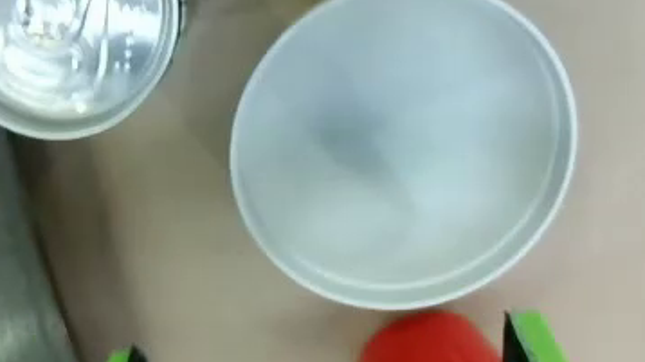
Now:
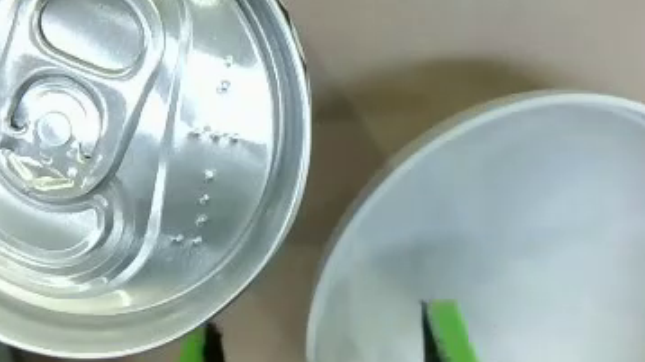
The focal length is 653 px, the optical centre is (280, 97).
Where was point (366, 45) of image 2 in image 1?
out of view
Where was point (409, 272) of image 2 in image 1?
[299, 117]
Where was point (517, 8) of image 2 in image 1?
out of view
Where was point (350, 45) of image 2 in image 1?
out of view
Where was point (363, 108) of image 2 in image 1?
out of view
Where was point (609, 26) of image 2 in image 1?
out of view
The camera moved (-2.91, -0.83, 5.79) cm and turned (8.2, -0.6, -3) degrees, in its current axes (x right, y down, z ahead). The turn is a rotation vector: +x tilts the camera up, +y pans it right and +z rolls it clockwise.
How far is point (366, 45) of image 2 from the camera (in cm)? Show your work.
Match in image 1: out of view, so can't triangulate
Estimated depth ~ 17.8 cm
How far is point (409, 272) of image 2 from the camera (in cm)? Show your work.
Match in image 1: (299, 117)
Lens distortion: too large to triangulate
Estimated depth ~ 18.2 cm
